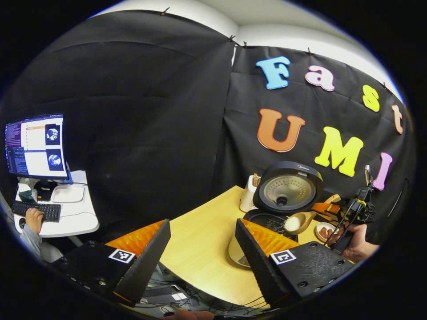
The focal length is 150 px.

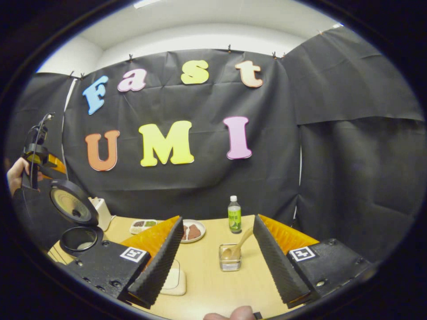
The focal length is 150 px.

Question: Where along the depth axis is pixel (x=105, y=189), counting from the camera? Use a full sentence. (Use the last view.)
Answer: The distance from the camera to pixel (x=105, y=189) is 80.0 centimeters.

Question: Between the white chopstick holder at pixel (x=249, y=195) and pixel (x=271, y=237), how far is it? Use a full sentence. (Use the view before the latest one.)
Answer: The real-world distance between pixel (x=271, y=237) and the white chopstick holder at pixel (x=249, y=195) is approximately 60.1 centimeters.

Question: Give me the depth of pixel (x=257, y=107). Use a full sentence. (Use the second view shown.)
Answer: Along the camera's viewing axis, pixel (x=257, y=107) is 92.4 centimeters out.

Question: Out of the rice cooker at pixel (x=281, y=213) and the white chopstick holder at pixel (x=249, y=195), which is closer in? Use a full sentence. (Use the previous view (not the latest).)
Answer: Between the rice cooker at pixel (x=281, y=213) and the white chopstick holder at pixel (x=249, y=195), the lens is nearest to the rice cooker.

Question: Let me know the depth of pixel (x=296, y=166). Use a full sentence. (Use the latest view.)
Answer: The estimated depth of pixel (x=296, y=166) from the camera is 94.4 centimeters.

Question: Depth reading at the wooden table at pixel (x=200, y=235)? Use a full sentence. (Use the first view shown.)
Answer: The camera sees the wooden table at pixel (x=200, y=235) at a depth of 47.2 centimeters.

